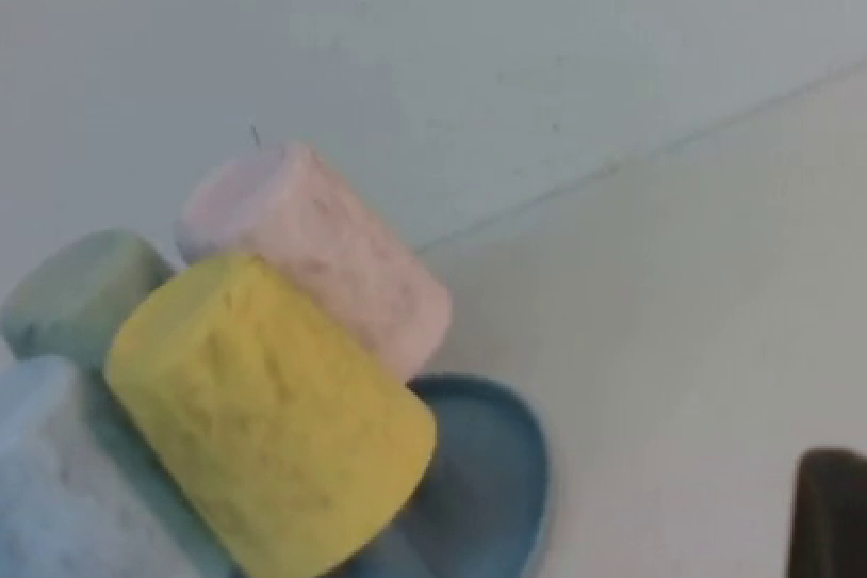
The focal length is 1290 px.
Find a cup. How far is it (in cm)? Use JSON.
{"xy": [271, 419], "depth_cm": 37.7}
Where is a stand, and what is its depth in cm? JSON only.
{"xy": [514, 474], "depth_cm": 47.0}
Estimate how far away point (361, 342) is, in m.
0.450
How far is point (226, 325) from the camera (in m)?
0.375
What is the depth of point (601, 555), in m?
0.421
